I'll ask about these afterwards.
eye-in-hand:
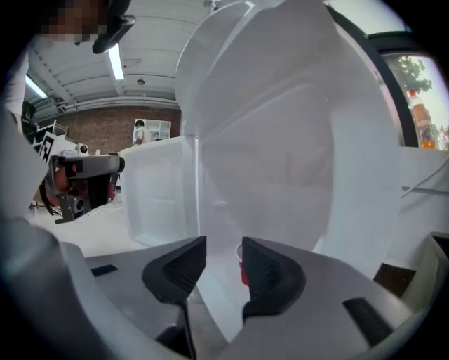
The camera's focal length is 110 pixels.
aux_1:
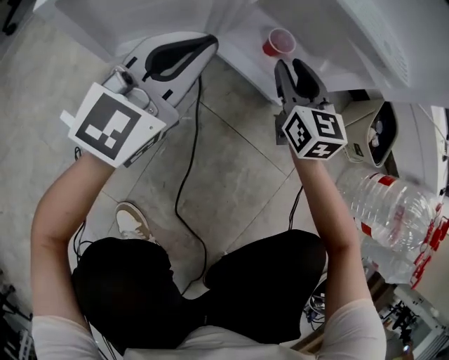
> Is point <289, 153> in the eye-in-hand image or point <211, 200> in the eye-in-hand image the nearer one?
point <289, 153> in the eye-in-hand image
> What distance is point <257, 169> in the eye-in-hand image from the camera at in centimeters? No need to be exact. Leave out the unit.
27
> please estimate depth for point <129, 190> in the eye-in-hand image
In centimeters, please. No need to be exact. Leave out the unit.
31
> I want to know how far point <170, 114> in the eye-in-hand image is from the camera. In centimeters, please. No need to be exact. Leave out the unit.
278
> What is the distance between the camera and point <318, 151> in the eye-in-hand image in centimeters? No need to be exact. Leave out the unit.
17
